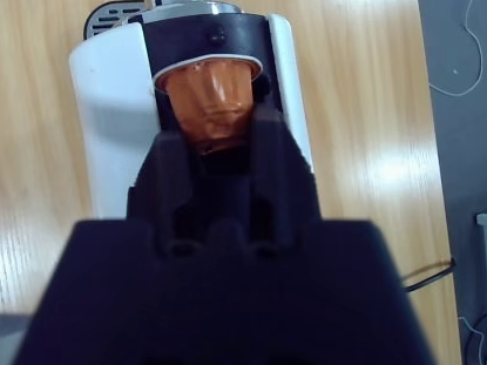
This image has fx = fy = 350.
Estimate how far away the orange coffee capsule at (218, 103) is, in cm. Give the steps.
Actual span ≈ 3.0 cm
Edge pixels: (203, 60), (233, 147)
Apparent span = √((233 - 203)² + (147 - 60)²) = 92 px
Distance = focal length × actual span / apparent span = 350 × 3.0 / 92 = 11.4 cm
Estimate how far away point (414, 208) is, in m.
0.447
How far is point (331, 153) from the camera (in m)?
0.406
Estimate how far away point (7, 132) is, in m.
0.292
